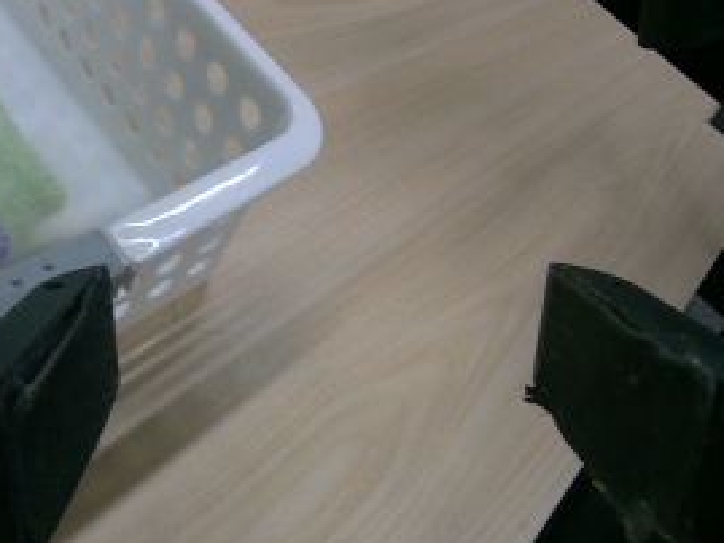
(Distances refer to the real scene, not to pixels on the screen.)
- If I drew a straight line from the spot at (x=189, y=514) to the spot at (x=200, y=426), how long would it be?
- 1.0 in.
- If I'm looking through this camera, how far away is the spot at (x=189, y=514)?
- 6.4 in.
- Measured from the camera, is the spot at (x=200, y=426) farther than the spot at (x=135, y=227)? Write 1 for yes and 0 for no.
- 1
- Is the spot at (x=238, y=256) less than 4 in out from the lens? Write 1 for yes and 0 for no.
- 0
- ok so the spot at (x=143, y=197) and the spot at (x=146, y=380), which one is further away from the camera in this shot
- The spot at (x=143, y=197).
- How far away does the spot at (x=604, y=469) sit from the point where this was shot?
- 3.4 in.
